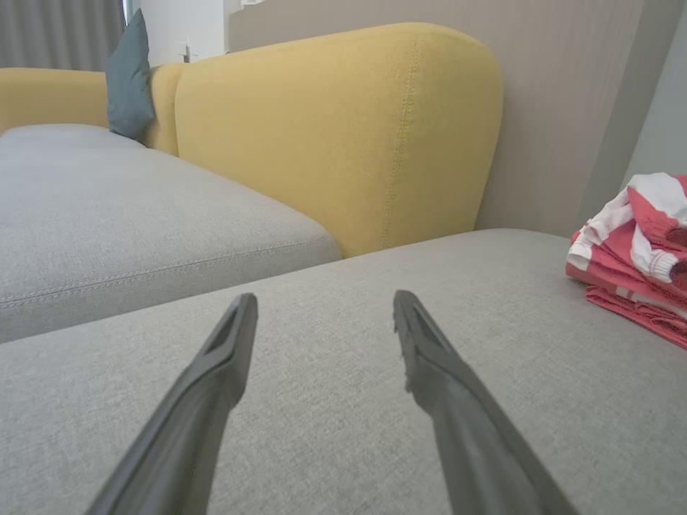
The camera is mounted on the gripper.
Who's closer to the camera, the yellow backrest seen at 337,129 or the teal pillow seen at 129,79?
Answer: The yellow backrest.
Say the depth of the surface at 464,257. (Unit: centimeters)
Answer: ~42.1 cm.
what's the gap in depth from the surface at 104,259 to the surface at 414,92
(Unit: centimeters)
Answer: ~14.7 cm.
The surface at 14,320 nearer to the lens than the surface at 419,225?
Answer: Yes.
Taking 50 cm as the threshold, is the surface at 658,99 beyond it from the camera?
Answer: Yes.
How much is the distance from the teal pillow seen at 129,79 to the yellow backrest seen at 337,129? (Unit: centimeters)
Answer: ~129.2 cm.
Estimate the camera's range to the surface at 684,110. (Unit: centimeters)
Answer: ~65.7 cm.
